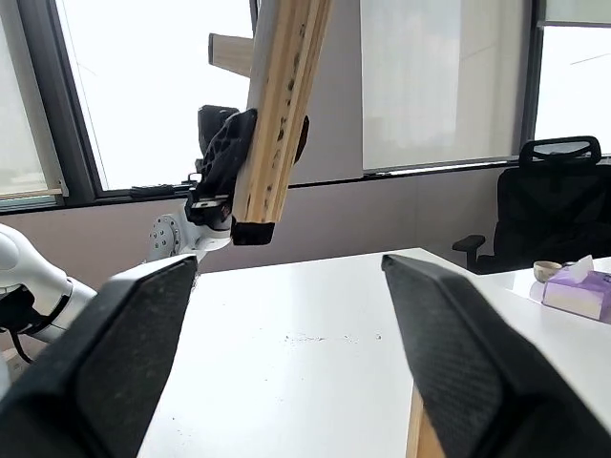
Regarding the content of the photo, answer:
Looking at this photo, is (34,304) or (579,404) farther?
(34,304)

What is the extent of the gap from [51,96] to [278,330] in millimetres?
1463

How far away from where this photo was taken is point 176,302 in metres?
0.086

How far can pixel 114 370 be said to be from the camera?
6.2cm

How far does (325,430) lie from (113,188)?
4.901 ft

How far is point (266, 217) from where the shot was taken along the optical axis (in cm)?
21.3

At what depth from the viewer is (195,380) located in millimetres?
473

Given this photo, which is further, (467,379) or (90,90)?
(90,90)

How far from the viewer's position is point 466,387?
60mm

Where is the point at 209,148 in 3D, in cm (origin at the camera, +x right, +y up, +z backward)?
(-7.4, 7.9, -23.6)

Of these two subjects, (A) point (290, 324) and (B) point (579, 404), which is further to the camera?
(A) point (290, 324)

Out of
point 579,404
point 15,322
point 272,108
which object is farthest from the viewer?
point 15,322

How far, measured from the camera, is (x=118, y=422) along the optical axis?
0.207 feet

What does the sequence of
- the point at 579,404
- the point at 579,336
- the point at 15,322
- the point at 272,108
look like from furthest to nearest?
the point at 579,336
the point at 15,322
the point at 272,108
the point at 579,404

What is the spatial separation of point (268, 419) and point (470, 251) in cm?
110.5

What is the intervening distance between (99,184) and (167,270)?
1617 millimetres

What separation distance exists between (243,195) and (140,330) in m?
0.149

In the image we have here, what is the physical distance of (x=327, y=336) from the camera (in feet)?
1.816

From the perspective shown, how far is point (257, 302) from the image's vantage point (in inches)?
27.57

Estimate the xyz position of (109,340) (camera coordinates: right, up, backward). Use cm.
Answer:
(-4.0, -2.0, -6.0)

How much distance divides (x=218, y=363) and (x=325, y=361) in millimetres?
186

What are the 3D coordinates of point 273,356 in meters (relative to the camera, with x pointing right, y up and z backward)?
(-0.048, -0.196, -0.512)

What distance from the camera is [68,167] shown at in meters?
1.315
